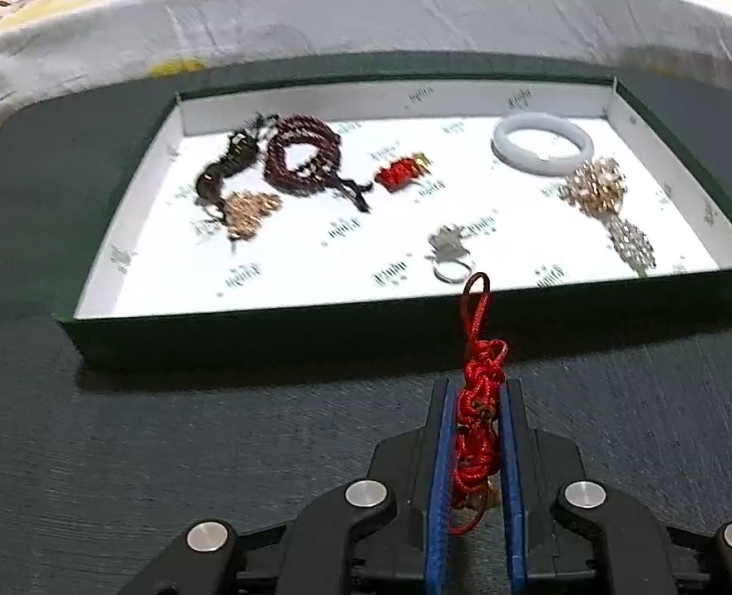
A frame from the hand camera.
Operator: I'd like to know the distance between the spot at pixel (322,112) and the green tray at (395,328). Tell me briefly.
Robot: Best guess: 206 millimetres.
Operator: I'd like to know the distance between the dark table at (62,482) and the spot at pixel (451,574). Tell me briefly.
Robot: Best guess: 154 millimetres.
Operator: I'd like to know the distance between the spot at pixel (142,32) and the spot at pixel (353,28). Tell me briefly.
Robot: Best guess: 248 millimetres.
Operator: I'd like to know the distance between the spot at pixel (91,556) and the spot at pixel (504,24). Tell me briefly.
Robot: Best guess: 558 millimetres.
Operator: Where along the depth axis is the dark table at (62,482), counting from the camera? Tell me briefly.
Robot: The dark table at (62,482) sits about 174 millimetres away.
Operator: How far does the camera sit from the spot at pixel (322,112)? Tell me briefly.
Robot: I'd say 340 millimetres.
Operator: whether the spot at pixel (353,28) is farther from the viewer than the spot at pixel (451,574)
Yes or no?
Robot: yes
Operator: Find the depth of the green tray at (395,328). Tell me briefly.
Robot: Approximately 193 millimetres.
